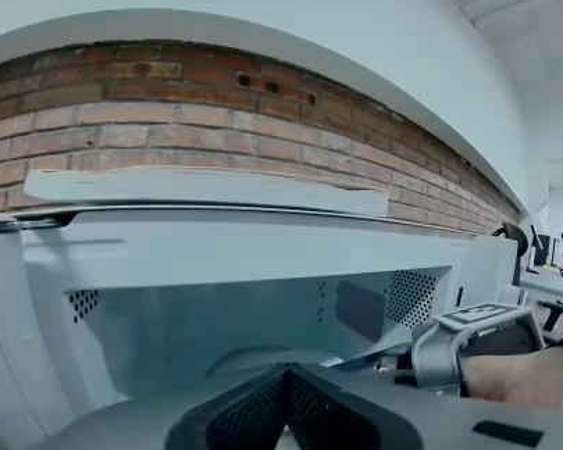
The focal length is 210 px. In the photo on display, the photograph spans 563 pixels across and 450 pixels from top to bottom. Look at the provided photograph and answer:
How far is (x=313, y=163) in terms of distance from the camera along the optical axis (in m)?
0.573

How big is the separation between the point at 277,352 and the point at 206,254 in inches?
11.77

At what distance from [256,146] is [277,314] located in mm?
391

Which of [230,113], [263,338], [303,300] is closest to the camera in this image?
[263,338]

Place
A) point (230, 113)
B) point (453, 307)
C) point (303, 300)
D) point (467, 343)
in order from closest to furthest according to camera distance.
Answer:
point (467, 343), point (453, 307), point (303, 300), point (230, 113)

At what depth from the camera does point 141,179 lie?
7.6 centimetres

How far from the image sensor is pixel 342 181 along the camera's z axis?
0.612 metres

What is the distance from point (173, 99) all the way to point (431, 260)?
0.567 metres

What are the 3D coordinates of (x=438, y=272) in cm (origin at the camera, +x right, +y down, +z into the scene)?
(15.9, 4.3, 17.8)

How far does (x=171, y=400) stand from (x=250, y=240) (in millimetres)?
72

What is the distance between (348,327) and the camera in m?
0.300

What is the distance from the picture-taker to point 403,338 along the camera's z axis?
0.206m

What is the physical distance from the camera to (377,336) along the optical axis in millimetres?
243

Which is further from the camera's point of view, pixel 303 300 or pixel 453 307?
pixel 303 300

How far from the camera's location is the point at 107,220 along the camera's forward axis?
0.070 meters

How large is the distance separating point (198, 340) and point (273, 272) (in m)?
0.292

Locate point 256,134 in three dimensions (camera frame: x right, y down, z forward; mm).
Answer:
(-61, -226, 510)

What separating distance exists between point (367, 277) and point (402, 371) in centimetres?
17.1

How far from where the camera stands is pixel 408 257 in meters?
0.134

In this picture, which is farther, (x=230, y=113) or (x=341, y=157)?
(x=341, y=157)

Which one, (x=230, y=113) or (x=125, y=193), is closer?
(x=125, y=193)

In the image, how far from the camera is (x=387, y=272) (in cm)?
24.7

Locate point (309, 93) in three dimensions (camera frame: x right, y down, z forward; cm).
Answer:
(7.7, -37.8, 56.6)
